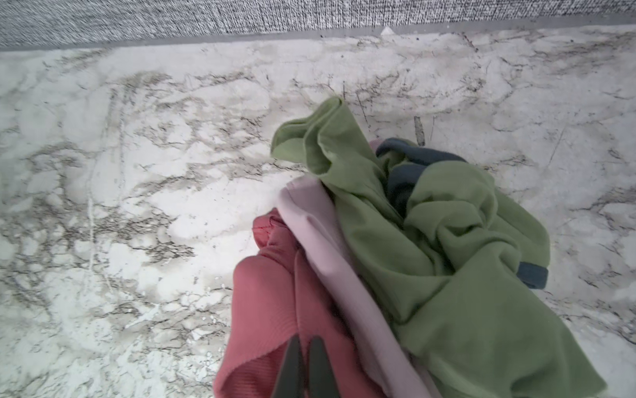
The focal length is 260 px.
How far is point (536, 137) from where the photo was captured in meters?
0.309

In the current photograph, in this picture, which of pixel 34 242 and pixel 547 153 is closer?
pixel 547 153

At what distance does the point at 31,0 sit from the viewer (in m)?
0.420

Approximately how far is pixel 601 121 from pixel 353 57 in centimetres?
29.7

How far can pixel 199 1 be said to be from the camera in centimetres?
39.1

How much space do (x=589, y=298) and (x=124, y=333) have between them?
1.621 ft

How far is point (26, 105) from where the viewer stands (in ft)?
1.455

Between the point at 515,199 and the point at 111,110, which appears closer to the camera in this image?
the point at 515,199

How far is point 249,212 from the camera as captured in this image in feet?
1.074

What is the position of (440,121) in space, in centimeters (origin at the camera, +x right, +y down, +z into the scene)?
(15.1, -8.9, 33.0)

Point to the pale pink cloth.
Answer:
(330, 242)

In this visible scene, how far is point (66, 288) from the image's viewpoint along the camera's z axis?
0.329 meters

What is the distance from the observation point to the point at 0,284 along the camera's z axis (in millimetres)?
343

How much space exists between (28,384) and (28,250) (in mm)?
164

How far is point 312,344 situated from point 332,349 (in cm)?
1.4

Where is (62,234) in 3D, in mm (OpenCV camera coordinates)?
(-360, 47, 355)

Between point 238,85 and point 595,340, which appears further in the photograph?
point 238,85

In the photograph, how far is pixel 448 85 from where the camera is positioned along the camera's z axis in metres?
0.344
